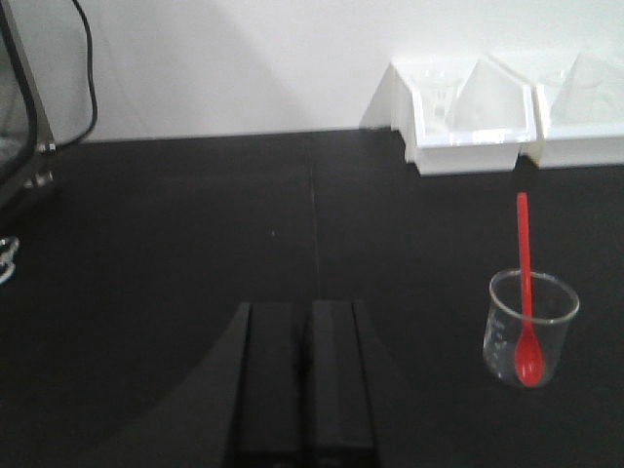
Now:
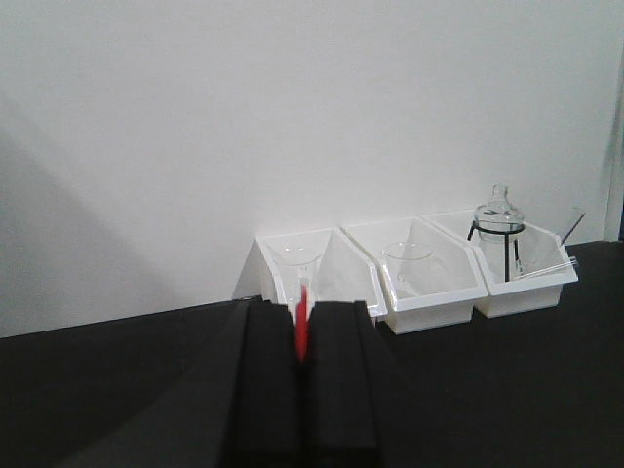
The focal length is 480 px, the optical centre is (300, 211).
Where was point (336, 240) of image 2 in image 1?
[483, 68]
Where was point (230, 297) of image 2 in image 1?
[358, 124]
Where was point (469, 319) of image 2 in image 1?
out of view
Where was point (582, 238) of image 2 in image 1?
out of view
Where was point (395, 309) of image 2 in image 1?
[546, 136]
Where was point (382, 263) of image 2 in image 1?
[539, 88]
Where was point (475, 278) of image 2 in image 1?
out of view
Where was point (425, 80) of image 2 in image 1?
out of view
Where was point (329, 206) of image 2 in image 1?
[479, 29]
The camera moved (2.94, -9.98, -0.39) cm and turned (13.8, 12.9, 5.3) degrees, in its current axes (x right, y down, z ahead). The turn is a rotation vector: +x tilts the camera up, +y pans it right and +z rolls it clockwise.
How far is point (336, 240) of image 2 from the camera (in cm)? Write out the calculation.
In image 1: (483, 68)
Lens distortion: small
Without the rotation = (483, 68) rotated by (-13.8, -12.9, -5.3) degrees = (355, 182)
Parallax in y = 182 - 240 = -58 px
Pixels from centre = 182 - 211 = -29 px
Depth = (focal length * move down - pixels from centre * move ahead) / parallax = (480 * (-9.98) - (-29) * (-0.39)) / (-58) = (-4790.4 - 11.31) / (-58) = -4801.71 / (-58) = 82.8 cm
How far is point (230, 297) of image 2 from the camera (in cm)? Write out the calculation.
In image 1: (358, 124)
Lens distortion: small
Without the rotation = (358, 124) rotated by (-13.8, -12.9, -5.3) degrees = (246, 241)
Parallax in y = 241 - 297 = -56 px
Pixels from centre = 241 - 211 = 30 px
Depth = (focal length * move down - pixels from centre * move ahead) / parallax = (480 * (-9.98) - 30 * (-0.39)) / (-56) = (-4790.4 - (-11.7)) / (-56) = -4778.7 / (-56) = 85.3 cm
